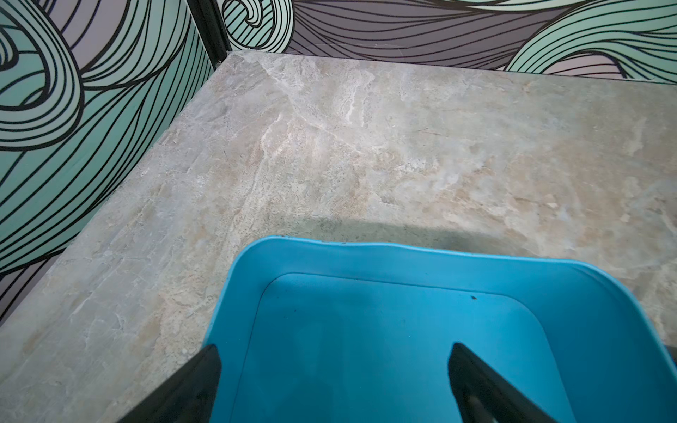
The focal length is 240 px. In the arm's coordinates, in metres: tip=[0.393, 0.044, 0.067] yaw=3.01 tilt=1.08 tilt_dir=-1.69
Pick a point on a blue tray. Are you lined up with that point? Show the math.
Blue tray: pixel (339, 322)
Where the gripper would land, going straight down: (335, 369)
Error right in the image ≈ 0.004 m
Error up in the image ≈ 0.025 m
Image right, in the arm's axes = (cos(yaw), sin(yaw)) = (cos(3.01), sin(3.01)) = (-0.991, 0.131)
Image up, in the arm's axes = (-sin(yaw), cos(yaw)) = (-0.131, -0.991)
Move = error right * image right + error up * image up = 0.004 * (-0.991, 0.131) + 0.025 * (-0.131, -0.991) = (-0.007, -0.024) m
Goal = tip + move = (0.393, 0.044) + (-0.007, -0.024) = (0.386, 0.020) m
Distance to move = sqrt((-0.007)^2 + (-0.024)^2) = 0.025 m
Lined up (within 0.02 m)? 0.025 >= 0.02, so no
